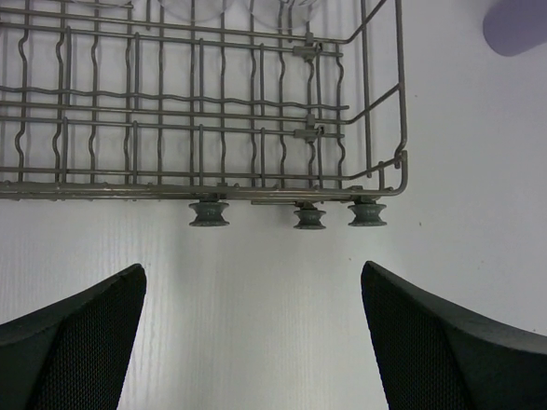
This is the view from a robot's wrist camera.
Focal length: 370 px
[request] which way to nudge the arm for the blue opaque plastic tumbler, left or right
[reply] Right
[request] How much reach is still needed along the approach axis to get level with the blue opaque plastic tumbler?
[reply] 12 inches
